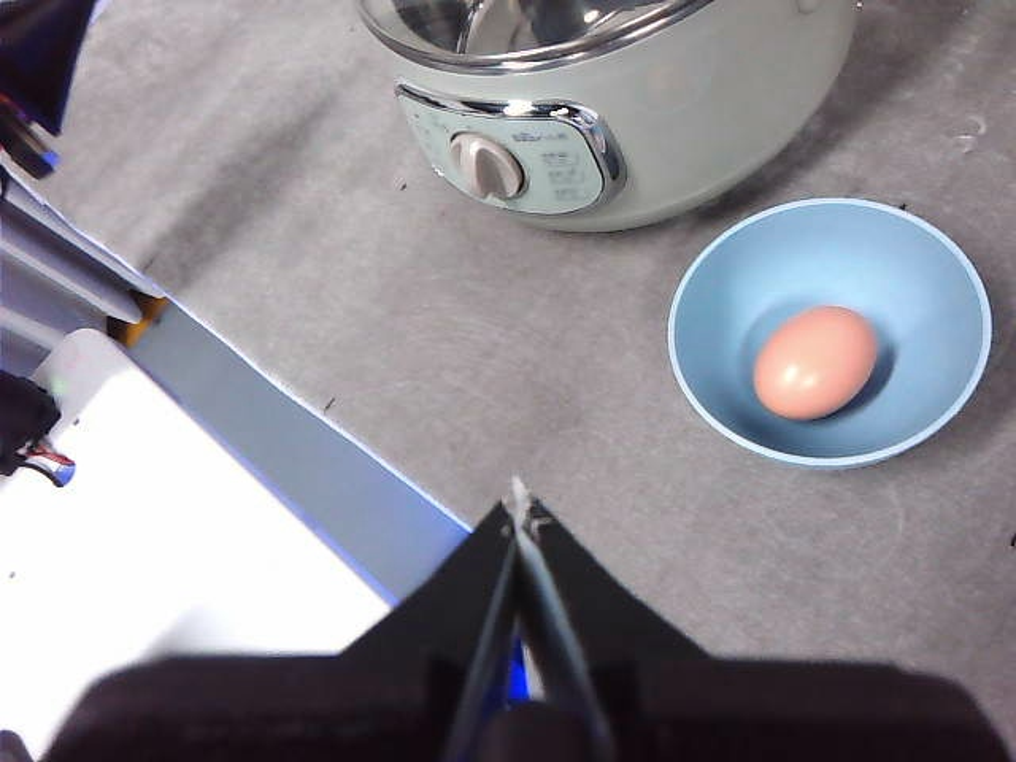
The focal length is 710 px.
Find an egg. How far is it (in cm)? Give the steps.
Position in the image: (813, 362)
Edges: (770, 408), (862, 316)
Size in the image = sqrt((862 - 770)^2 + (408 - 316)^2) = 130 px
Physical size ≈ 5.6 cm
Distance = focal length * physical size / size in the image = 710 * 5.6 / 130 = 30.6 cm
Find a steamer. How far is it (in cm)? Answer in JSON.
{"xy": [667, 111], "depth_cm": 30.9}
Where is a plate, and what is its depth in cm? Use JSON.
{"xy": [715, 318], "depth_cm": 33.6}
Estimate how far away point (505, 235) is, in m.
0.439
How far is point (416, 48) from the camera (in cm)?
31.7
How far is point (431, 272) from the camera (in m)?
0.447
